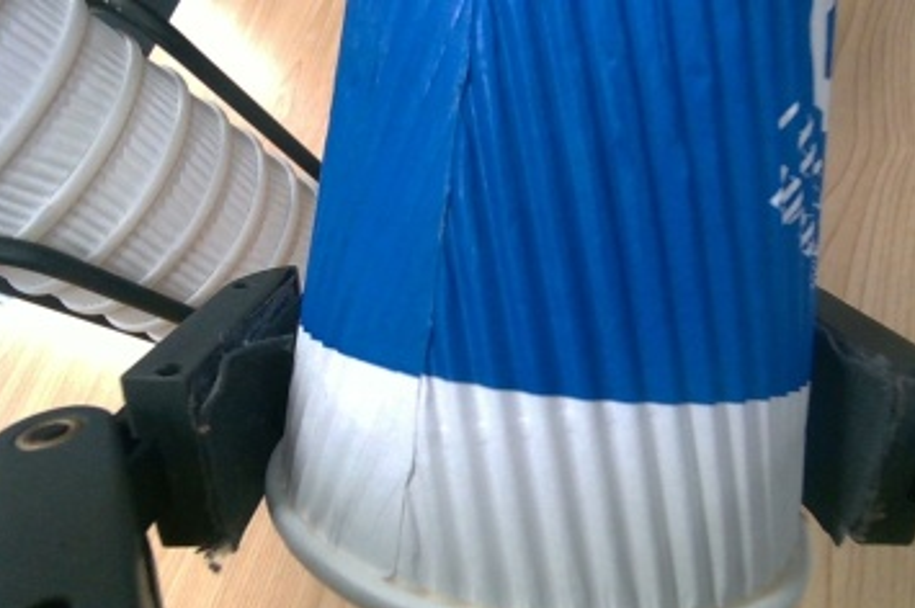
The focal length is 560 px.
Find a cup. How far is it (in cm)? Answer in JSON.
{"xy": [555, 258], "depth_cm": 4.8}
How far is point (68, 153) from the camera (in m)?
0.134
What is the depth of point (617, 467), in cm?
5.0
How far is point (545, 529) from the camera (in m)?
0.050
